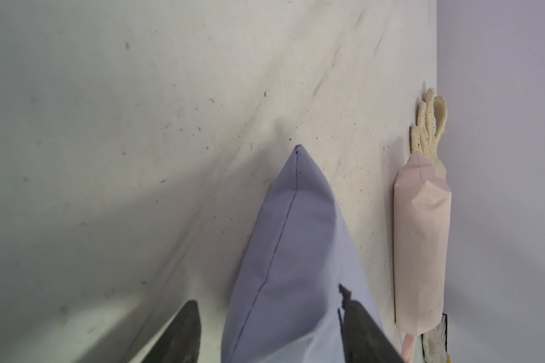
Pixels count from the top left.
Question: If an ultrasonic sensor beside the lens pinged both, which echo would return last: the smooth pale pink fabric roll or the lilac fabric pouch? Return JSON.
Answer: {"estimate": "the smooth pale pink fabric roll"}

Question: Sliding a ruler held flat across the picture from its top edge downward, which of the smooth pale pink fabric roll or the lilac fabric pouch does the ruler reach first? Return JSON.
Answer: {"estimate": "the smooth pale pink fabric roll"}

Question: True or false: from the camera, it is false that the smooth pale pink fabric roll is left of the lilac fabric pouch? Return JSON.
Answer: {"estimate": "true"}

Question: In a y-up frame laid over the photo, is the y component of the offset vector from the lilac fabric pouch toward the smooth pale pink fabric roll positive or negative? Return JSON.
Answer: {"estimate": "positive"}

Question: Using a depth slice that isolates whichever of the smooth pale pink fabric roll and the lilac fabric pouch is nearer, would the slice contain the lilac fabric pouch? Return JSON.
Answer: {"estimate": "yes"}

Question: To decrease the gap between the smooth pale pink fabric roll and the lilac fabric pouch by moving only the smooth pale pink fabric roll, do I sweep it left or right in the image? Return JSON.
Answer: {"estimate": "left"}

